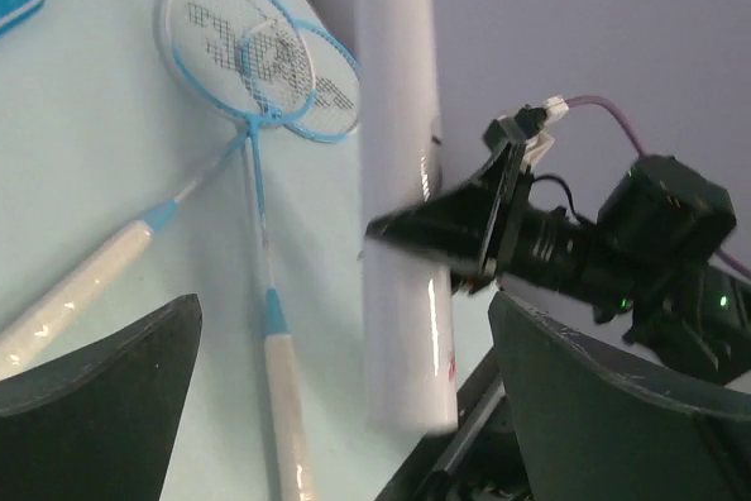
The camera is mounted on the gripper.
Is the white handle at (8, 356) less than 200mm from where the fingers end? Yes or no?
no
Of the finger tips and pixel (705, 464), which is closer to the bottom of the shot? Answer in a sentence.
Pixel (705, 464) is closer to the bottom edge than the finger tips.
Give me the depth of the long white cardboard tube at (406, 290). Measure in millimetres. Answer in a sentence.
The range from the camera to the long white cardboard tube at (406, 290) is 330mm.
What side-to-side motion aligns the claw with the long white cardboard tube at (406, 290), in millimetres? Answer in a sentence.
Laterally, the long white cardboard tube at (406, 290) lies away from the gripper tips by 39mm right.
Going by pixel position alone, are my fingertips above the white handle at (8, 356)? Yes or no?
Yes.
